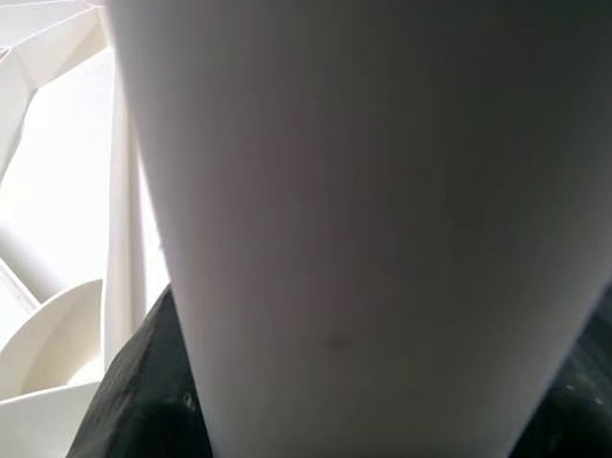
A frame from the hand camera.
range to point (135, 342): 6.6 cm
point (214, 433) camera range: 6.3 cm
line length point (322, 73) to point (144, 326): 4.5 cm
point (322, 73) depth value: 4.4 cm
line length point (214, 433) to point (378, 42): 5.3 cm
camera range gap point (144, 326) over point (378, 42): 2.6 cm
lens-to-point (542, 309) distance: 6.1 cm
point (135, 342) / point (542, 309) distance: 5.5 cm
